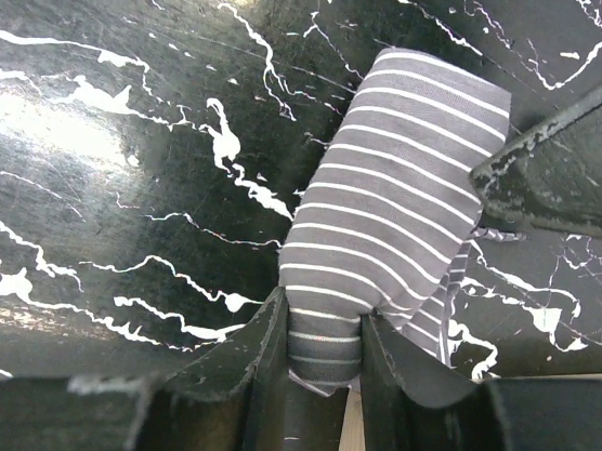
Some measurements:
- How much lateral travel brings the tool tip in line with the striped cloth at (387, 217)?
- Probably 1.8 cm to the right.
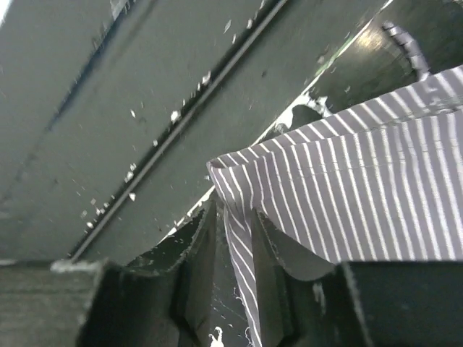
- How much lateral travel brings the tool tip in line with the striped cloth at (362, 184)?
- Probably 6.8 cm to the right.
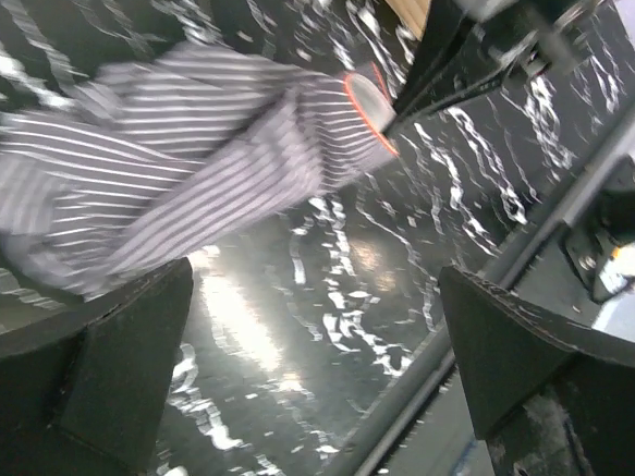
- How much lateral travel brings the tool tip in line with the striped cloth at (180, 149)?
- Probably 8.8 cm to the left.
